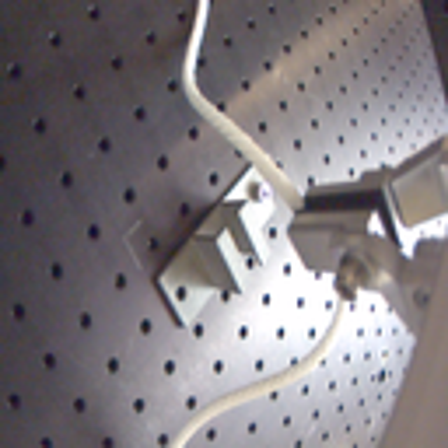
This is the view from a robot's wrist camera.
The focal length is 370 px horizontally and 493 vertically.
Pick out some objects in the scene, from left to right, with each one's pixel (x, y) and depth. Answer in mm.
metal mounting bracket: [218, 257]; 197 mm
white cable: [274, 176]; 152 mm

